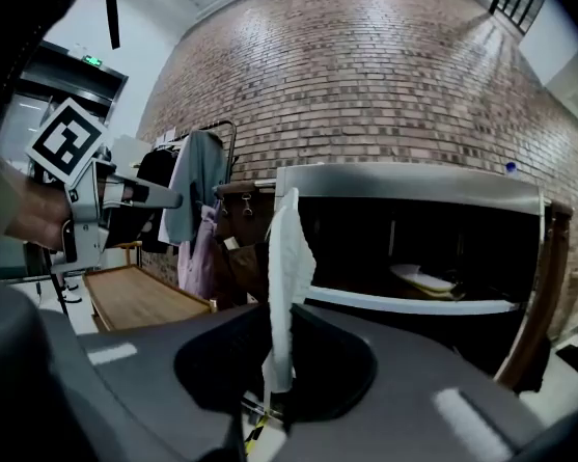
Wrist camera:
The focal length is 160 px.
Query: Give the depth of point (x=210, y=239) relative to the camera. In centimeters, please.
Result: It's 66.0 cm away.
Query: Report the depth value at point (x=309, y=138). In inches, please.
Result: Maybe 32.4 in.
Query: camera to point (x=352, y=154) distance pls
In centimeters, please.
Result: It's about 75.1 cm away.
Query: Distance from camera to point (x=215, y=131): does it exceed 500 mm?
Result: Yes
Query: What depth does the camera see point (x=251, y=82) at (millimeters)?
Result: Close to 941 mm.
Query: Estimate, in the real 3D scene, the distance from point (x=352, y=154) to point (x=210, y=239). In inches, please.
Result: approx 32.7 in
